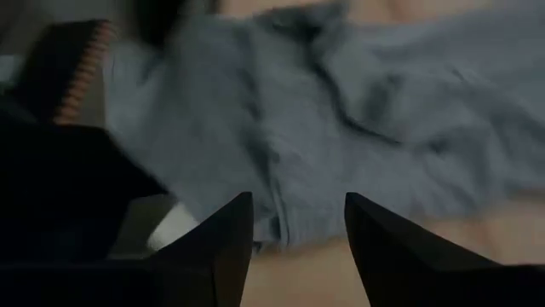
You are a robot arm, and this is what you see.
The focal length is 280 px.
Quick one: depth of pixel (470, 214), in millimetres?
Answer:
approx. 200 millimetres
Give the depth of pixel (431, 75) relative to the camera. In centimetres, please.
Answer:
approx. 25.4 centimetres
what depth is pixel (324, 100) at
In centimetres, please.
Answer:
approx. 24.7 centimetres
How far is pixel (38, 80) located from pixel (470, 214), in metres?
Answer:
approx. 2.092 metres
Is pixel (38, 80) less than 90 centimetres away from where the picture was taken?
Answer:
no
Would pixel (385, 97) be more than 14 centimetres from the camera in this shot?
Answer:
yes
